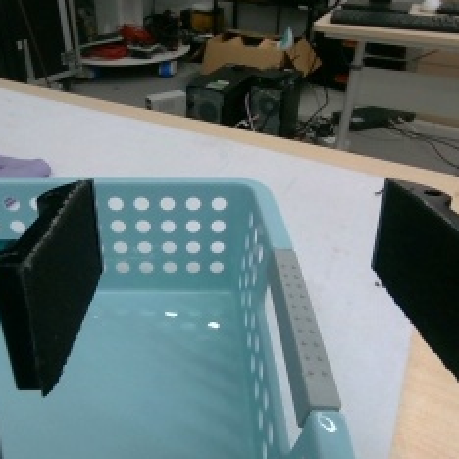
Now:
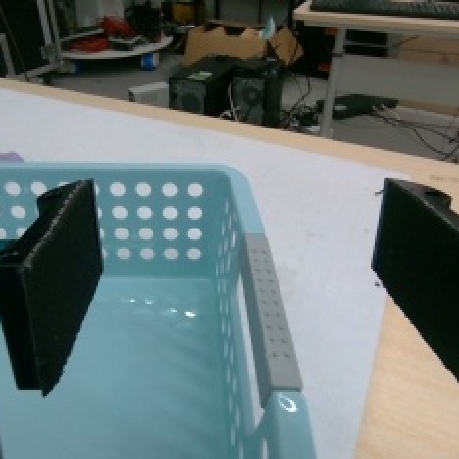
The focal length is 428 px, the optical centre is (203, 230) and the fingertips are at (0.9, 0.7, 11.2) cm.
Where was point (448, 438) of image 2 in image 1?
out of view
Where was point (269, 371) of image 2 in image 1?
[307, 390]
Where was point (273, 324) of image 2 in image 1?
[308, 341]
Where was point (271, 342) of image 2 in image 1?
[307, 359]
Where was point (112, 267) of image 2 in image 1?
[133, 280]
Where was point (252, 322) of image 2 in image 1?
[284, 338]
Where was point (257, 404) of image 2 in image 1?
[292, 422]
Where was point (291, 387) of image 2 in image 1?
[330, 406]
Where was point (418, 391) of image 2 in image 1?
[448, 414]
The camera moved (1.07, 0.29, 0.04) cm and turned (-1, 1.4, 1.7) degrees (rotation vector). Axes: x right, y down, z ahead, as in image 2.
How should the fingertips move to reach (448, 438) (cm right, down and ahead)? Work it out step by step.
In image 1: out of view, so can't triangulate
Depth by eye ≈ 20.5 cm
Right of the camera ≈ 11.9 cm
Down from the camera ≈ 10.1 cm
From the fingertips = (right, down, depth) - fingertips = (11.9, 10.1, 20.5) - (0.9, 0.7, 11.2) = (11.0, 9.4, 9.3) cm
Between the fingers? no
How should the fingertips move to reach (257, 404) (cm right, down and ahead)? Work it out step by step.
In image 1: (292, 422)
Lens distortion: small
With the camera's turn undone = (292, 422) rotated by (1, -1.4, -1.7) degrees = (286, 410)
Disparity in x = 286 - 257 = 29 px
Pixels from centre = 286 - 203 = 83 px
Depth = (focal length * move right - pixels from centre * move ahead) / disparity = (428 * 1.07 - 83 * 0.04) / 29 = (457.96 - 3.32) / 29 = 454.64 / 29 = 15.7 cm
Right of the camera = (x - centre x) * depth / focal length = (257 - 203) * 15.7 / 428 = 2.0 cm
Down from the camera = (y - centre y) * depth / focal length = (404 - 230) * 15.7 / 428 = 6.4 cm
From the fingertips = (right, down, depth) - fingertips = (2.0, 6.4, 15.7) - (0.9, 0.7, 11.2) = (1.1, 5.7, 4.5) cm
Between the fingers? no
